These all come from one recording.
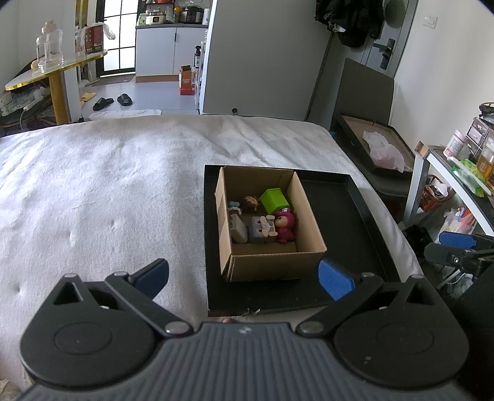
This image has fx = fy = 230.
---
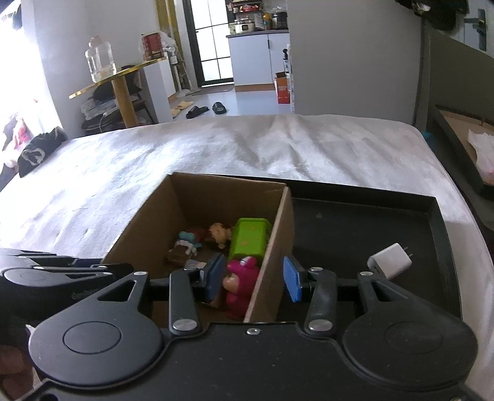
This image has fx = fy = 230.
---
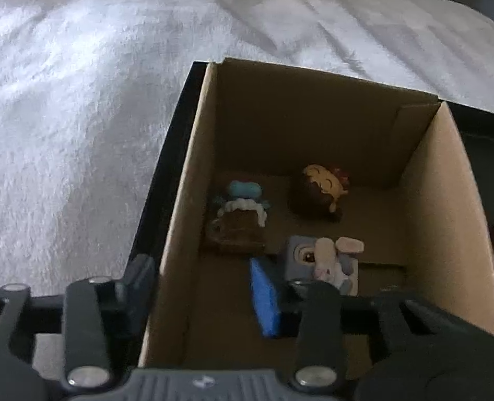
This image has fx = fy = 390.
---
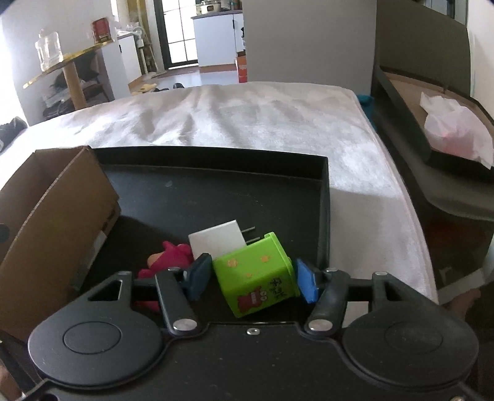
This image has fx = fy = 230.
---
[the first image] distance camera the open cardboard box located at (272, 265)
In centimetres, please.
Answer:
34 centimetres
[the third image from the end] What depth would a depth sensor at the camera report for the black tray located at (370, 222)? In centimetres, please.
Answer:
31 centimetres
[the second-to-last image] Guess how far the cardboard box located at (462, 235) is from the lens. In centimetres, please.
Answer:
19 centimetres
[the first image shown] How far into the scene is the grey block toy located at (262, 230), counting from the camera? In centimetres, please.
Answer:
42 centimetres
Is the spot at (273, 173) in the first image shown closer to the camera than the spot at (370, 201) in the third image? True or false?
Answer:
False
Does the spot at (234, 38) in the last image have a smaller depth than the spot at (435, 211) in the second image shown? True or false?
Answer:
False
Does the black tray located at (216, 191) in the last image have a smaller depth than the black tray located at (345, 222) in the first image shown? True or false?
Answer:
True
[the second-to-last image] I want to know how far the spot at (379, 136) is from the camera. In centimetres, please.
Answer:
25 centimetres
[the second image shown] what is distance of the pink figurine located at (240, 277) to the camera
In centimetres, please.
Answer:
21 centimetres
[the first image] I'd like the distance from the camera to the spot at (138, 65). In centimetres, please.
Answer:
223 centimetres
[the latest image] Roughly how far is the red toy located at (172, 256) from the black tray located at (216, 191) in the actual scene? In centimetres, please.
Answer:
11 centimetres
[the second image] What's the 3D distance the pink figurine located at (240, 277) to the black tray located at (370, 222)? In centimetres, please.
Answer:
21 centimetres
